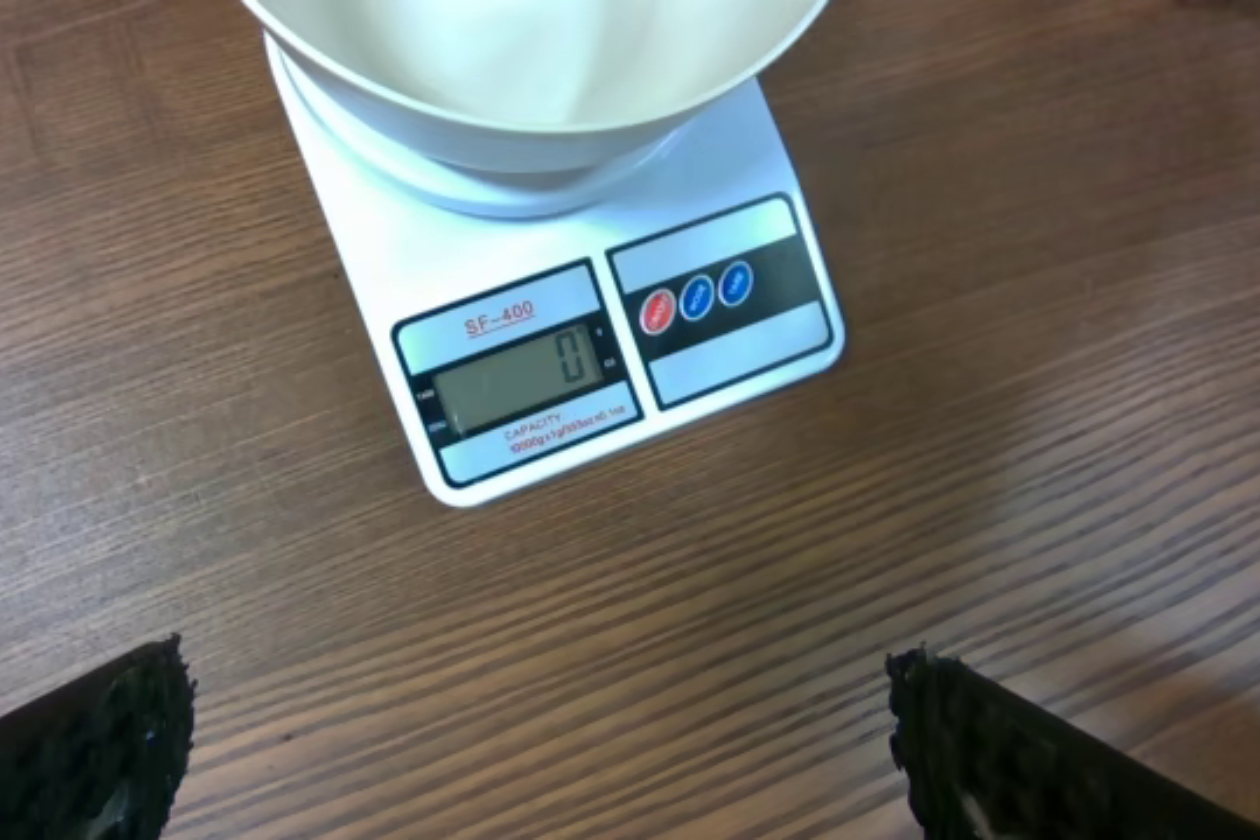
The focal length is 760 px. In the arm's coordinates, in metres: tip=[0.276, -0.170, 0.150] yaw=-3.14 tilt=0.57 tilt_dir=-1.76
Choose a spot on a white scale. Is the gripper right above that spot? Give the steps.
White scale: pixel (584, 348)
Going straight down, the gripper lands at: (497, 570)
Gap right in the picture ≈ 0.026 m
Gap up in the picture ≈ 0.072 m
Picture right, in the arm's axes = (cos(yaw), sin(yaw)) = (cos(-3.14), sin(-3.14)) = (-1.000, -0.002)
Picture up, in the arm's axes = (-sin(yaw), cos(yaw)) = (0.002, -1.000)
Move = gap right × picture right + gap up × picture up = 0.026 × (-1.000, -0.002) + 0.072 × (0.002, -1.000) = (-0.026, -0.072) m
Target = tip + move = (0.276, -0.170) + (-0.026, -0.072) = (0.250, -0.242) m
Length of the move = √((-0.026)² + (-0.072)²) = 0.077 m
Lined up (within 0.02 m)? 0.077 ≥ 0.02, so no
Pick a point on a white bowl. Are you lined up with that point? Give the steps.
White bowl: pixel (535, 85)
Going straight down, the gripper lands at: (497, 570)
Gap right in the picture ≈ 0.007 m
Gap up in the picture ≈ 0.154 m
Picture right, in the arm's axes = (cos(yaw), sin(yaw)) = (cos(-3.14), sin(-3.14)) = (-1.000, -0.002)
Picture up, in the arm's axes = (-sin(yaw), cos(yaw)) = (0.002, -1.000)
Move = gap right × picture right + gap up × picture up = 0.007 × (-1.000, -0.002) + 0.154 × (0.002, -1.000) = (-0.007, -0.154) m
Target = tip + move = (0.276, -0.170) + (-0.007, -0.154) = (0.269, -0.324) m
Length of the move = √((-0.007)² + (-0.154)²) = 0.154 m
Lined up (within 0.02 m)? 0.154 ≥ 0.02, so no
